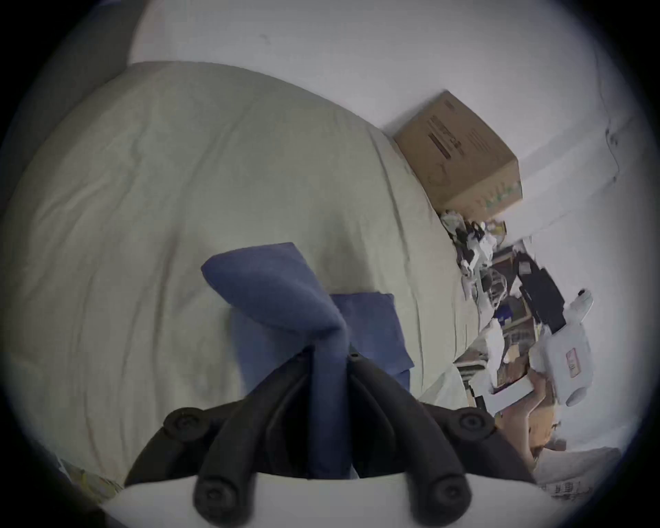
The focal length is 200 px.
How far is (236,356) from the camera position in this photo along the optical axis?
0.641ft

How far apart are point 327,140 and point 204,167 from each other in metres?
0.395

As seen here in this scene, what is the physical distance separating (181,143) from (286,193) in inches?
9.17

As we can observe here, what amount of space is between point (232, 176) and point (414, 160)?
0.974 m

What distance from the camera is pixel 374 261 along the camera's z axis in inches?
15.93

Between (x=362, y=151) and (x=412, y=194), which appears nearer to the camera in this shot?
(x=362, y=151)

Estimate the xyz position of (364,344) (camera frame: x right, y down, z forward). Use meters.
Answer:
(0.052, 0.120, 0.278)

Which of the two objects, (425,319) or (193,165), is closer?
(193,165)

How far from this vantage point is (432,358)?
1.321ft

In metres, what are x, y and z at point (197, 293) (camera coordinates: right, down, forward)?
(-0.159, 0.033, 0.198)

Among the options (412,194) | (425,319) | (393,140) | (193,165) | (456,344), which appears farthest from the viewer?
(393,140)

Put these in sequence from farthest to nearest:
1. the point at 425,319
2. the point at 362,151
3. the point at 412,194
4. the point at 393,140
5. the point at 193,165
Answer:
the point at 393,140
the point at 412,194
the point at 362,151
the point at 425,319
the point at 193,165

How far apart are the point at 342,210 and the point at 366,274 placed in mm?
147

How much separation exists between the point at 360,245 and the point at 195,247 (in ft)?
0.977

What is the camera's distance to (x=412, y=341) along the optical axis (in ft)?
1.247

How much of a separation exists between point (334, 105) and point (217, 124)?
2.310 feet

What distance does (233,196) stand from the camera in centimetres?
27.4

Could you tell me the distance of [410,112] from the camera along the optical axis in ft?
2.777

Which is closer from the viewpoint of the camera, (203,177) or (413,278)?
(203,177)

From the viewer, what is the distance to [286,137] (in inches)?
16.14

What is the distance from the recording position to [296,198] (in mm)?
347

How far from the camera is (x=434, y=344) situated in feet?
1.402

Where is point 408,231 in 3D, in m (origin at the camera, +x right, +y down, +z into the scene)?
(0.240, -0.104, 0.564)
